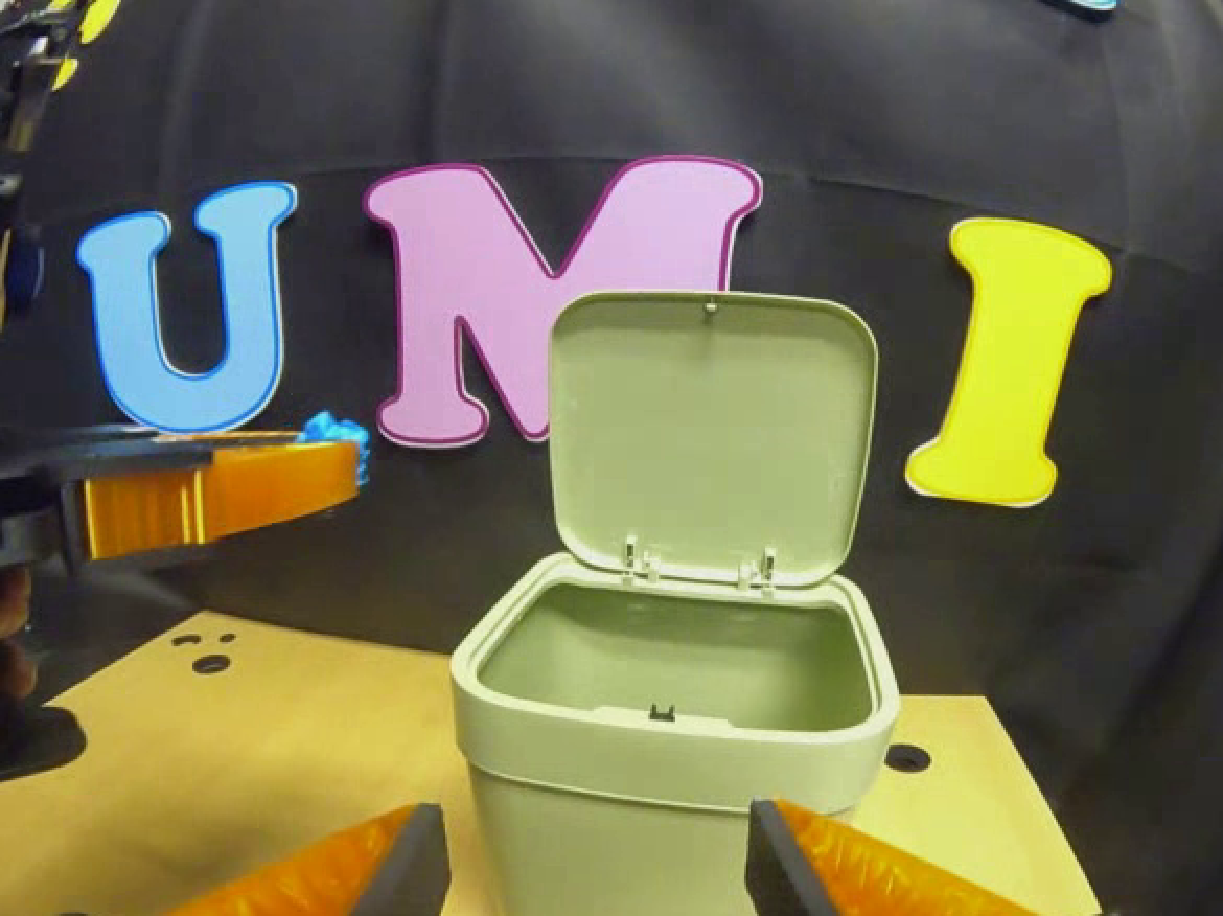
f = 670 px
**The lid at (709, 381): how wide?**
Approx. 18.3 cm

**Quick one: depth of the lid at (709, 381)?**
Approx. 35.6 cm

